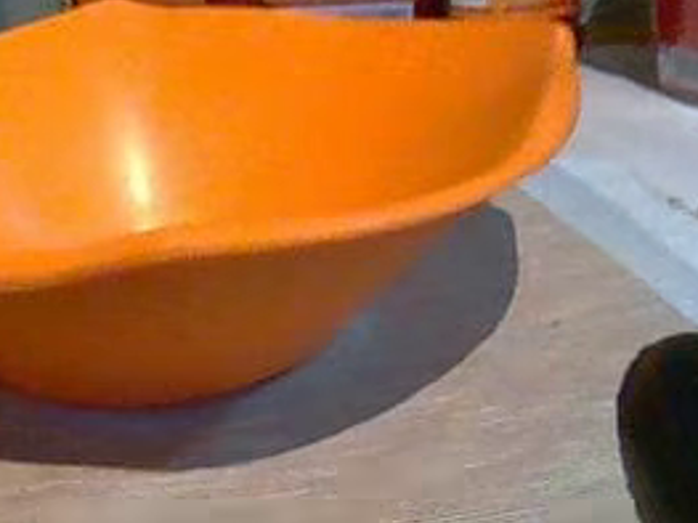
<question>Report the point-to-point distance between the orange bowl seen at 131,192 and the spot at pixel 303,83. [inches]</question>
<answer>~2.2 inches</answer>
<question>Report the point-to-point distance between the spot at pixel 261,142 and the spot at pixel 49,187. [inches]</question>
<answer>~2.4 inches</answer>
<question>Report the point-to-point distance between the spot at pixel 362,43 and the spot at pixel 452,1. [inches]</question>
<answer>~6.5 inches</answer>
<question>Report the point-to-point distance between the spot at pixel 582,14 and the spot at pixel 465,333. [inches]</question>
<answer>~10.0 inches</answer>
